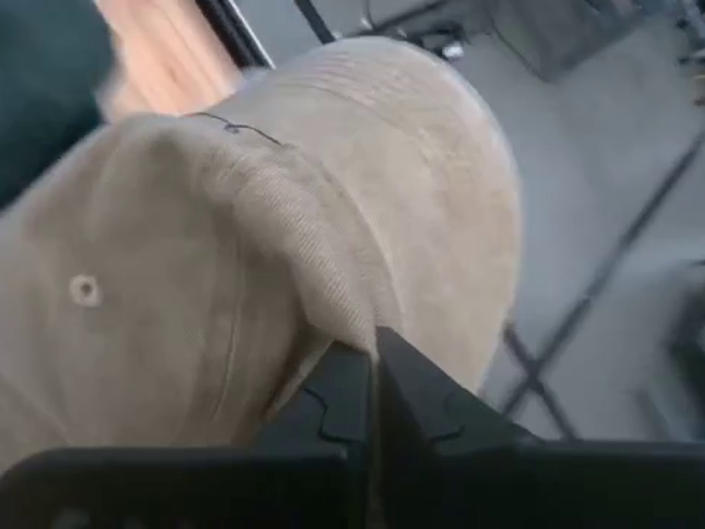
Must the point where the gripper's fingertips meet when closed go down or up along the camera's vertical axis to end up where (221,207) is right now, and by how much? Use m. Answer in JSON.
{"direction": "up", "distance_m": 0.031}

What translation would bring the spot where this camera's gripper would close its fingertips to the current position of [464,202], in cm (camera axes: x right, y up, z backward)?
(2.7, 3.6, -2.6)

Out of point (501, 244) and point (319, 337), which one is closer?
point (319, 337)

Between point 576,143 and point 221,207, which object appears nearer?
point 221,207

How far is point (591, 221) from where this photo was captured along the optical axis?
2351 millimetres

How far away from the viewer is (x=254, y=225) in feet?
0.32

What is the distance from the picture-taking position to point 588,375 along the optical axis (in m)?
2.02

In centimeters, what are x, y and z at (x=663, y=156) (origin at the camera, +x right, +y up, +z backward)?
(186.2, 64.8, -296.3)

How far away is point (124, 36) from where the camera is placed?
38.9cm

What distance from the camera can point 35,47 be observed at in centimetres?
19.8

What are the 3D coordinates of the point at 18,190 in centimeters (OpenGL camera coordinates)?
(-16.6, 3.7, -22.5)

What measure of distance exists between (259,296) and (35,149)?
0.19m

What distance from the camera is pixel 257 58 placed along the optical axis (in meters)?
0.45

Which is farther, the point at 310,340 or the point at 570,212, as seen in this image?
the point at 570,212

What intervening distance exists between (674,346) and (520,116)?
138.3cm

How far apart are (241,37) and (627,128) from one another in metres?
2.96

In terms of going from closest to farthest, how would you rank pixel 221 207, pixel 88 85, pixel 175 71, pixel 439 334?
1. pixel 221 207
2. pixel 439 334
3. pixel 88 85
4. pixel 175 71

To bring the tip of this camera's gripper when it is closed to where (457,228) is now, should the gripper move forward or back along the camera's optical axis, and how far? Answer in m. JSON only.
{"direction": "forward", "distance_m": 0.023}

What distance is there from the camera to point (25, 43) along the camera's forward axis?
0.643ft

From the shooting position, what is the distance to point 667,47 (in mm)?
3452

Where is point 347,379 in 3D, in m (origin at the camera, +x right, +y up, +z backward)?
(-0.001, -0.019, -0.077)

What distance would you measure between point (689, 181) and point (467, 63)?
187.9 centimetres

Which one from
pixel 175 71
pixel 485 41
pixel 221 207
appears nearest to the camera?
pixel 221 207

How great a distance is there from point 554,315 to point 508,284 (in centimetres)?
203.0

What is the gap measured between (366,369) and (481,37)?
2478 millimetres

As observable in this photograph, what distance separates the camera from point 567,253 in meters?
2.17

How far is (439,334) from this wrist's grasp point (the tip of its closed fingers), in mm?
24
